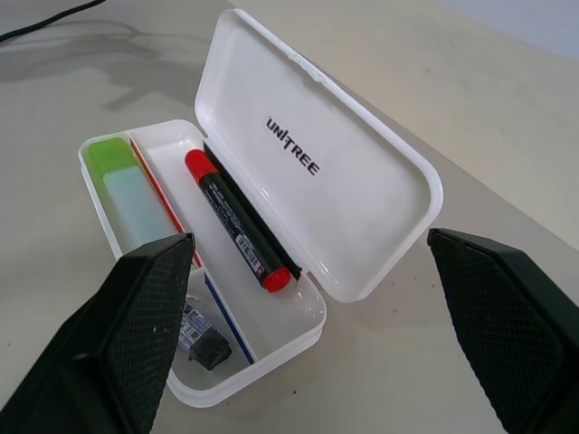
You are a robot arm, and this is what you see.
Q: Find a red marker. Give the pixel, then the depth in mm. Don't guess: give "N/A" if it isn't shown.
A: (236, 222), 220 mm
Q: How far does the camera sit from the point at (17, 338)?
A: 183 mm
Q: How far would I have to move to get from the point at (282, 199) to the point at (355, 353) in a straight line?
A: 100 mm
